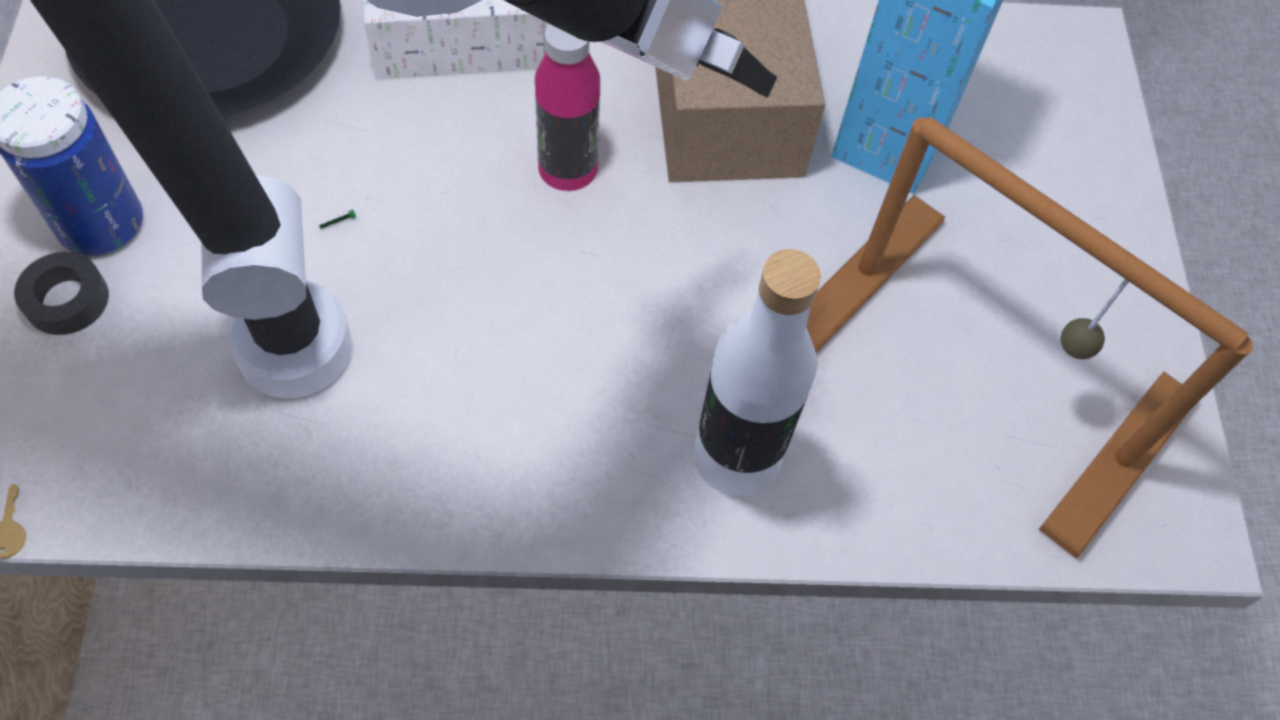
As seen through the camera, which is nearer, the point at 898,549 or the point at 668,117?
the point at 898,549

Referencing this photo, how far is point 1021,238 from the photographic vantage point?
36.15 inches

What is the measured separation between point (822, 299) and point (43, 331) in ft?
1.80

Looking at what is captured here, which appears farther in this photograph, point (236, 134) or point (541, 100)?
point (236, 134)

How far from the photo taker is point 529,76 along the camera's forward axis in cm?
97.0

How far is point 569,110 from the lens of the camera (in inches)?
32.88

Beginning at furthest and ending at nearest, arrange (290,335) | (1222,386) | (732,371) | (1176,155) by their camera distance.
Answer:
(1176,155) > (1222,386) > (290,335) > (732,371)

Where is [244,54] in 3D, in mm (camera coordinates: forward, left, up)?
(961, 316, 244)

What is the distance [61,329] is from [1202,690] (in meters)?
1.41

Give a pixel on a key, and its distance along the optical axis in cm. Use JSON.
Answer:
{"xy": [11, 528], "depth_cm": 76.6}

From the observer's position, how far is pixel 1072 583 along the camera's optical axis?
0.79 metres

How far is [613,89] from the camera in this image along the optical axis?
0.97m

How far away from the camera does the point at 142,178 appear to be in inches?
35.58

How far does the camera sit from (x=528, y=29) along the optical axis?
3.058 feet

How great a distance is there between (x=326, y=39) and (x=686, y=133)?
30.4cm

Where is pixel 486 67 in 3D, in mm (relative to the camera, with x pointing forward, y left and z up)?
(963, 123, 235)

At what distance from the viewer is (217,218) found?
660mm

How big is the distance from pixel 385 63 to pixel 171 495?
37.4 centimetres
